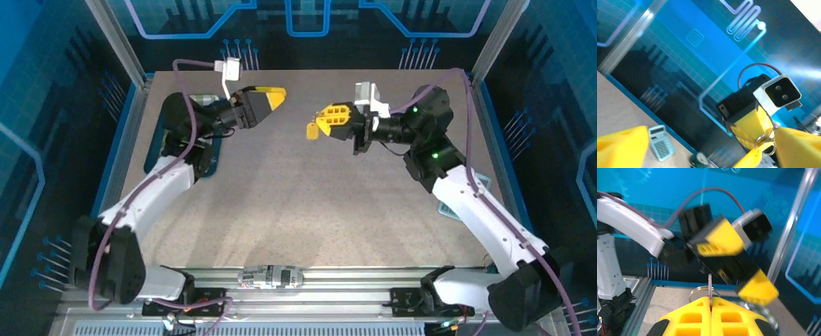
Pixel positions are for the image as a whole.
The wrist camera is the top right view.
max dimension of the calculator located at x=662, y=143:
15.0 cm
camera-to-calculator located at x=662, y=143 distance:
60.7 cm
